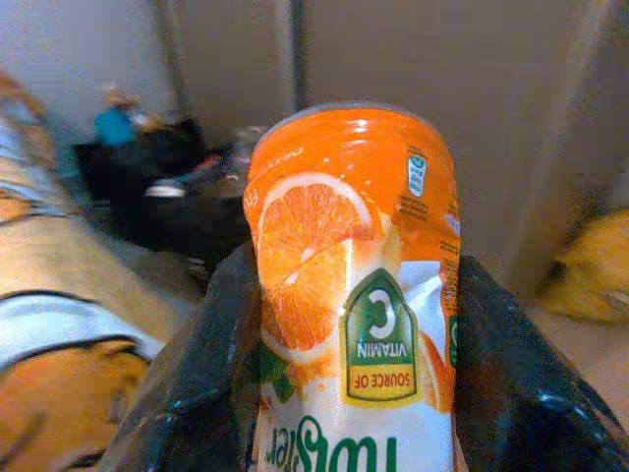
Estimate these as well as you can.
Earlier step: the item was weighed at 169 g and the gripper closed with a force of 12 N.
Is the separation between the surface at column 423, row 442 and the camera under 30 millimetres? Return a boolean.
False
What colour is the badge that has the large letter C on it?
The badge is mostly green.
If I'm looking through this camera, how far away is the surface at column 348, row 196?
75 millimetres
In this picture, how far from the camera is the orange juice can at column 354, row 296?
69 millimetres
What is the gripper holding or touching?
A Twister drink can
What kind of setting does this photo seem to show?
It looks like a cluttered indoor room with patterned fabric on the left.
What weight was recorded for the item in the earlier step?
169 g
